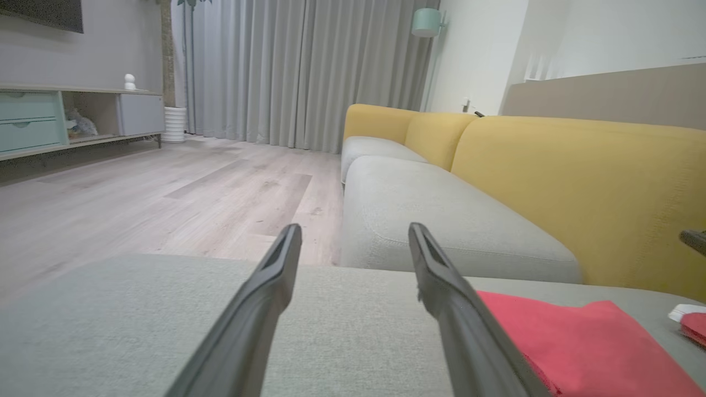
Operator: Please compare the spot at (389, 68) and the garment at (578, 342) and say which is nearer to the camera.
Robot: garment at (578, 342)
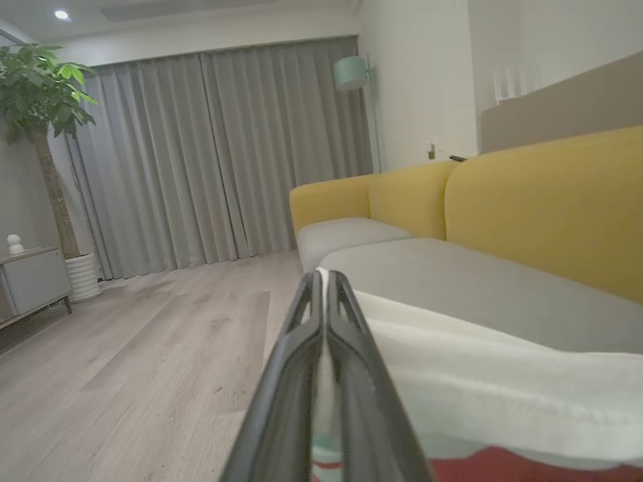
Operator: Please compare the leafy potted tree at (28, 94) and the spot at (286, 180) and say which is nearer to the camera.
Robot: leafy potted tree at (28, 94)
